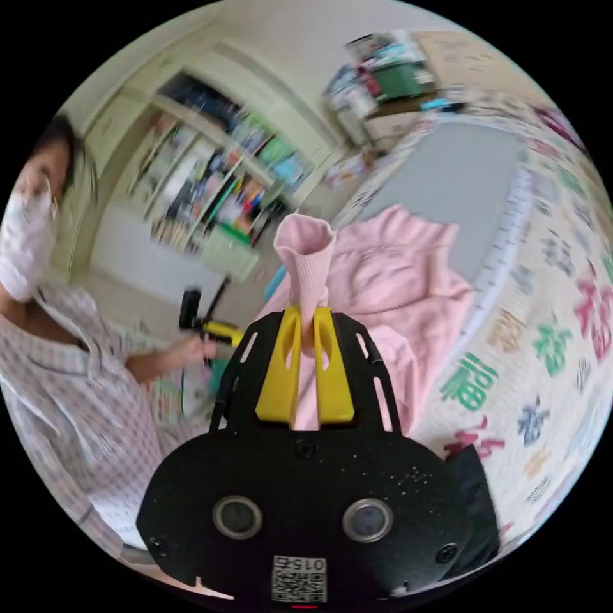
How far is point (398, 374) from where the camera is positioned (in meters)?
0.31

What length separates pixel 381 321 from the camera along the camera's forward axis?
16.08 inches

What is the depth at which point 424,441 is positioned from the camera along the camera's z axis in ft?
0.78
